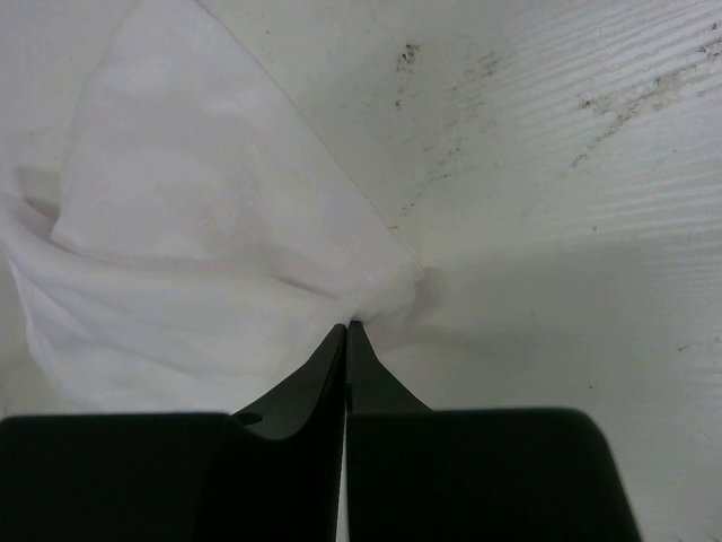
the surface at <208, 181> depth (from camera): 22 cm.
sensor-to-surface at <406, 444> distance: 3 cm.
direct distance the surface at <406, 444>–the surface at <455, 110>: 16 cm.
farther object (the surface at <455, 110> | the surface at <257, 34>): The surface at <257, 34>.
camera range to the surface at <253, 107>: 21 cm.
straight-line distance the surface at <579, 395> to the surface at <257, 34>: 20 cm.
depth to the surface at <579, 395>: 16 cm.
